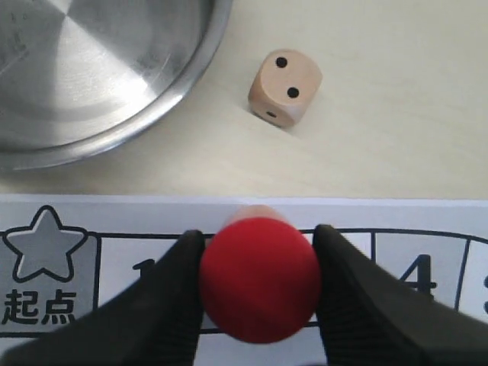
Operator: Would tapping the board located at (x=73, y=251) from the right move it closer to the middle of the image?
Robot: No.
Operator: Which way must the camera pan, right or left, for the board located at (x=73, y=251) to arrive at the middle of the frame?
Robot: Left.
